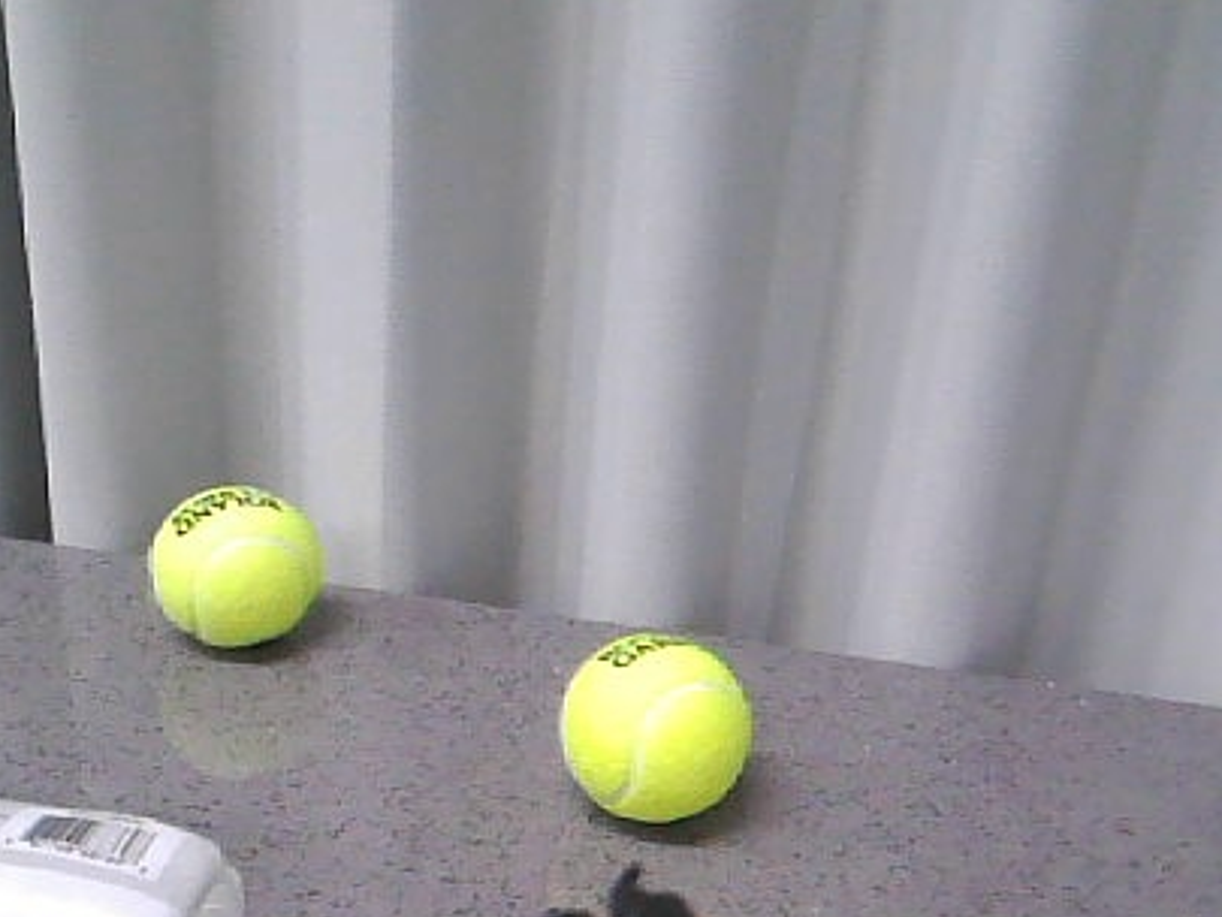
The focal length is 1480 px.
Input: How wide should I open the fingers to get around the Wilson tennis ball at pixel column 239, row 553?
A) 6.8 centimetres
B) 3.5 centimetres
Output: A)
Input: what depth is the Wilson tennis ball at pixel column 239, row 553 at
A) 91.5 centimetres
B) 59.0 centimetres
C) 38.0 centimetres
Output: B)
